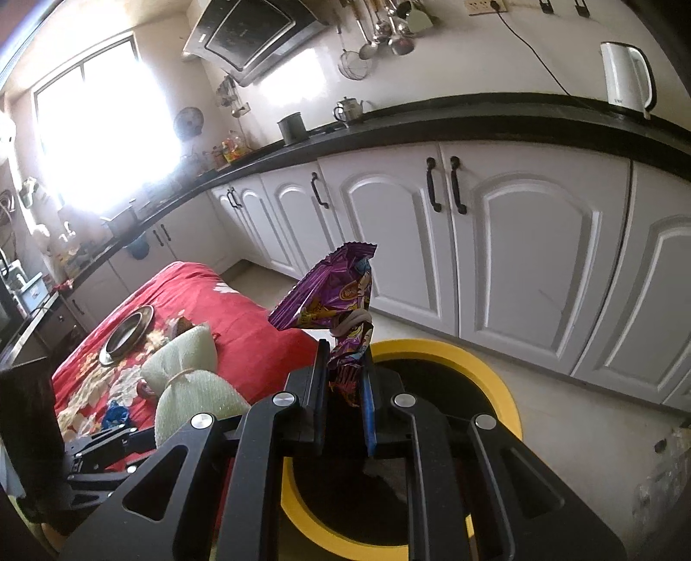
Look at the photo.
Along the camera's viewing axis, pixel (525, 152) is 341 mm out.
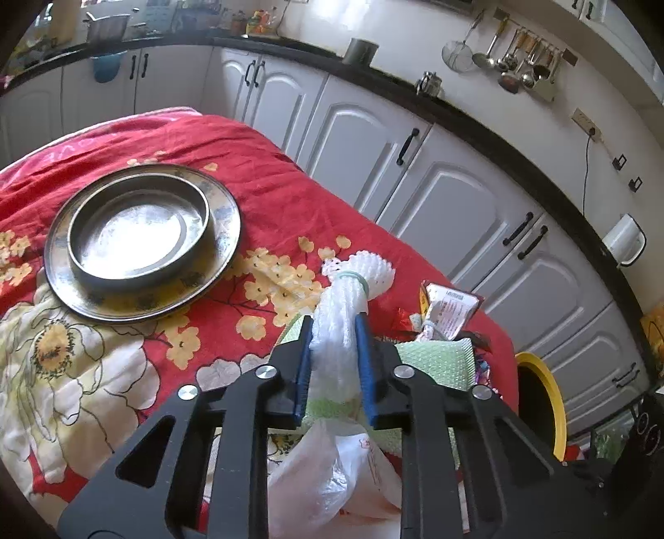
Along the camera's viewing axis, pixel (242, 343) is 159 mm out.
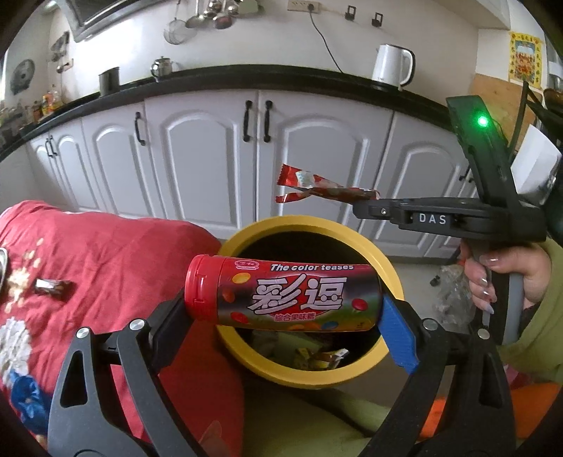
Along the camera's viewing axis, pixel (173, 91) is 503 mm out.
